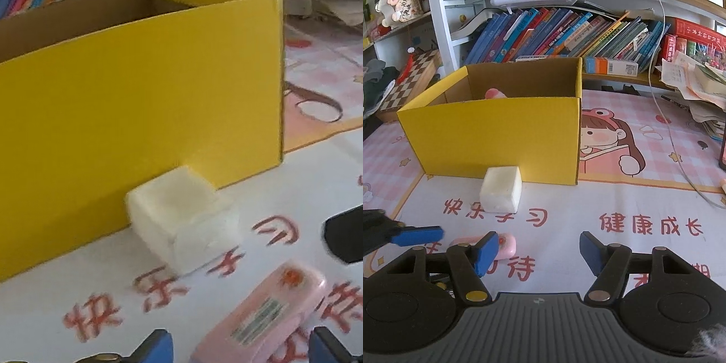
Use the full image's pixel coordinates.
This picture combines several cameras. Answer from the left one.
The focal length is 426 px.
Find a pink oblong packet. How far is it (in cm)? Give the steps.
Position in the image: (260, 326)
Edge pixels: (234, 310), (276, 350)
Span in pixels = √((276 − 234)² + (350 − 310)²) = 58 px
True span ≈ 2.5 cm
Depth = focal length × true span ÷ span in pixels = 426 × 2.5 ÷ 58 = 18.4 cm
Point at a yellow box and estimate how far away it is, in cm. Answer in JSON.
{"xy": [72, 139], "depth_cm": 19.4}
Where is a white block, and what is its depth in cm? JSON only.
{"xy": [180, 218], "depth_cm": 20.8}
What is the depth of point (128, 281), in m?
0.217
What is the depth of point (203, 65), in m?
0.211
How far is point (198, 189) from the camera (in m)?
0.225
